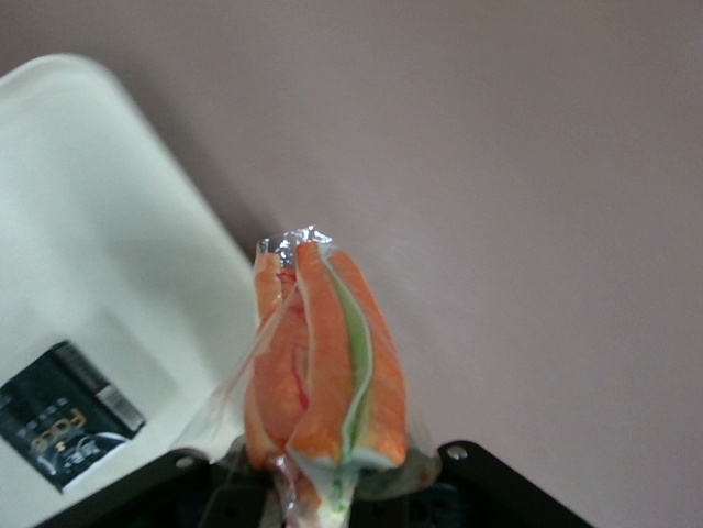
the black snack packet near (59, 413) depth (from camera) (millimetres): 244
